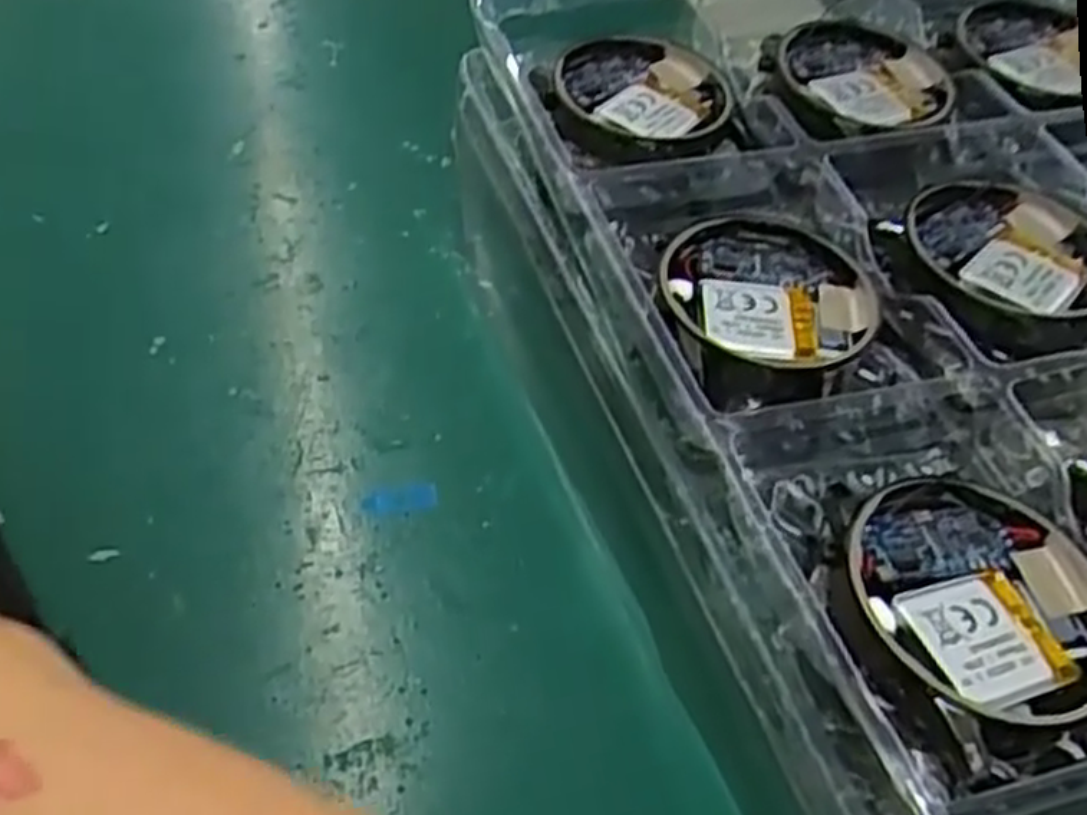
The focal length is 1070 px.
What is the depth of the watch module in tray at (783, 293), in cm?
22.6
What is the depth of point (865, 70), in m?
0.27
